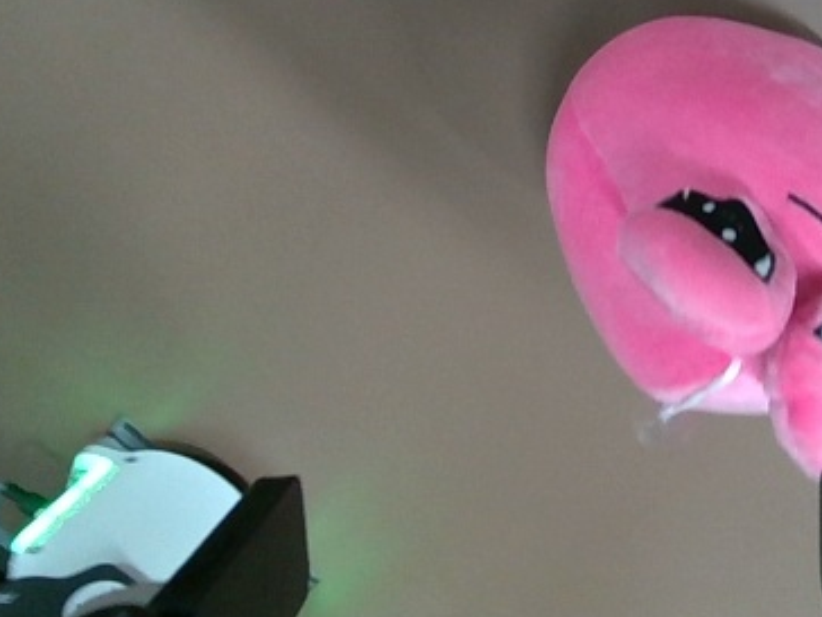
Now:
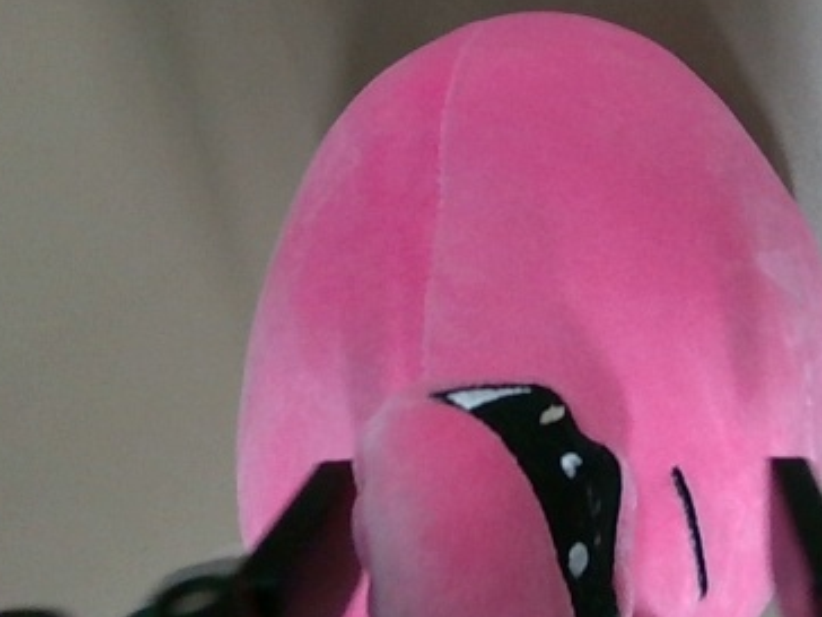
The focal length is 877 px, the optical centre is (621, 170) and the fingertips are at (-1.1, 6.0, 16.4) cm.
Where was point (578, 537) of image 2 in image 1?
[724, 226]
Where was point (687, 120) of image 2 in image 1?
[696, 39]
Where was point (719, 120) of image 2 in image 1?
[715, 27]
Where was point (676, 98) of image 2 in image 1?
[685, 34]
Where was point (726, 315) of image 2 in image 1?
[764, 112]
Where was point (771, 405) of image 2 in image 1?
[821, 138]
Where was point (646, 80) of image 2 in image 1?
[664, 38]
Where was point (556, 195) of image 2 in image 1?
[647, 118]
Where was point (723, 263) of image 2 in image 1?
[750, 90]
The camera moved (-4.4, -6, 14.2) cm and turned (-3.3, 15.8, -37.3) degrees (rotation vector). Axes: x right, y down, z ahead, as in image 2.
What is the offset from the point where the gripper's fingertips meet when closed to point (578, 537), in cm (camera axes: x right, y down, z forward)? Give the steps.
Match in image 1: (724, 226)
Lens distortion: small
Corrected for the turn = (724, 226) rotated by (3.3, -15.8, 37.3) degrees = (458, 153)
Disparity in y = 153 - 537 = -384 px
Pixels from centre = 153 - 170 = -17 px
Depth = (focal length * move down - pixels from centre * move ahead) / disparity = (877 * (-6) - (-17) * 14.2) / (-384) = (-5262 - (-241.4)) / (-384) = -5020.6 / (-384) = 13.1 cm
Right of the camera = (x - centre x) * depth / focal length = (578 - 621) * 13.1 / 877 = -0.6 cm
Down from the camera = (y - centre y) * depth / focal length = (537 - 170) * 13.1 / 877 = 5.5 cm
Offset = (right, down, depth) - fingertips = (-0.6, 5.5, 13.1) - (-1.1, 6.0, 16.4) = (0.5, -0.5, -3.3) cm
Between the fingers? maybe
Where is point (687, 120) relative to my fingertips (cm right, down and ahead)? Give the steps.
Match in image 1: (696, 39)
Lens distortion: small
Corrected for the turn = (696, 39) rotated by (3.3, -15.8, 37.3) degrees = (550, -14)
Disparity in x = 550 - 687 = -137 px
Pixels from centre = 550 - 621 = -71 px
Depth = (focal length * move right - pixels from centre * move ahead) / disparity = (877 * (-4.4) - (-71) * 14.2) / (-137) = (-3858.8 - (-1008.2)) / (-137) = -2850.6 / (-137) = 20.8 cm
Right of the camera = (x - centre x) * depth / focal length = (687 - 621) * 20.8 / 877 = 1.6 cm
Down from the camera = (y - centre y) * depth / focal length = (120 - 170) * 20.8 / 877 = -1.2 cm
Offset = (right, down, depth) - fingertips = (1.6, -1.2, 20.8) - (-1.1, 6.0, 16.4) = (2.7, -7.2, 4.4) cm
Between the fingers? no
